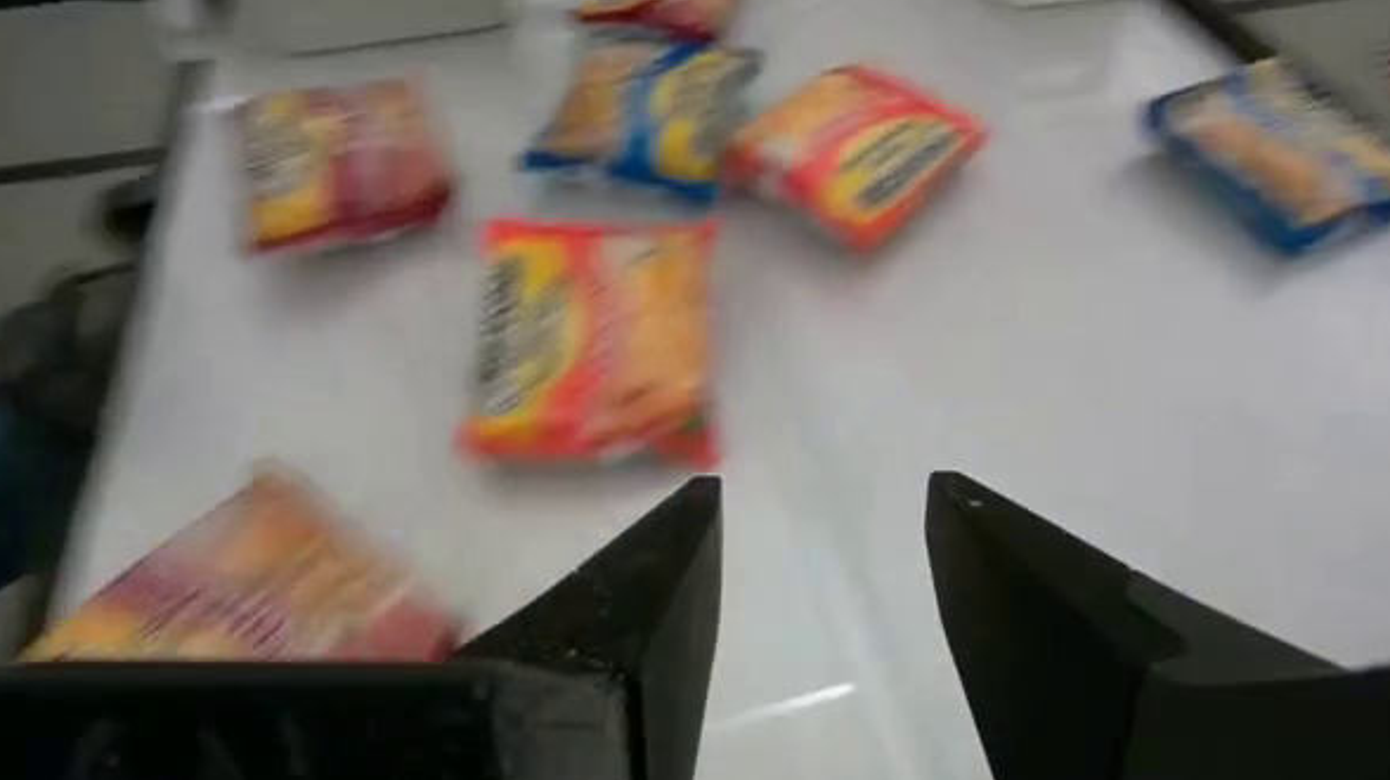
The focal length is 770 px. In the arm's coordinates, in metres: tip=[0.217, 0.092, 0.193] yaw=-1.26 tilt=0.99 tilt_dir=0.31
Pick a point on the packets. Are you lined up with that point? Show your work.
Packets: pixel (596, 346)
Spot straight below the gripper: (780, 763)
Offset right in the image ≈ -0.082 m
Offset up in the image ≈ 0.170 m
Image right, in the arm's axes = (cos(yaw), sin(yaw)) = (cos(-1.26), sin(-1.26)) = (0.306, -0.952)
Image up, in the arm's axes = (-sin(yaw), cos(yaw)) = (0.952, 0.306)
Move = offset right * image right + offset up * image up = -0.082 * (0.306, -0.952) + 0.170 * (0.952, 0.306) = (0.137, 0.130) m
Target = tip + move = (0.217, 0.092) + (0.137, 0.130) = (0.354, 0.222) m
Length of the move = sqrt(0.137^2 + 0.130^2) = 0.189 m
Lined up (within 0.02 m)? 0.189 >= 0.02, so no
